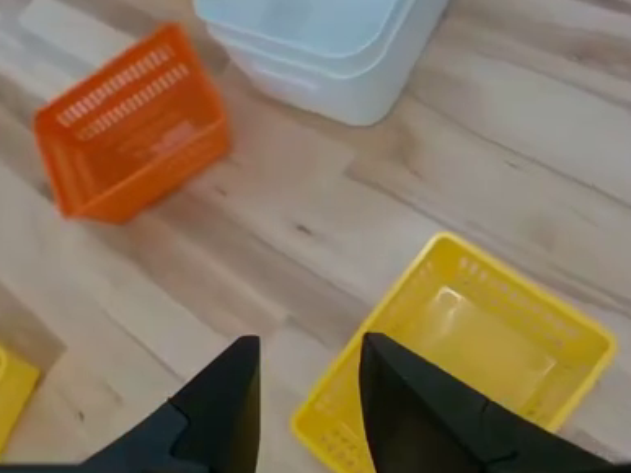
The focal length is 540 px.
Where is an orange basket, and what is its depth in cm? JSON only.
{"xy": [131, 132], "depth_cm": 47.9}
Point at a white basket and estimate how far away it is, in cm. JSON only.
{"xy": [351, 98], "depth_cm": 36.8}
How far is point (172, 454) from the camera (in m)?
0.06
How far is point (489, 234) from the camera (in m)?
0.37
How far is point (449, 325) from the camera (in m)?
0.36
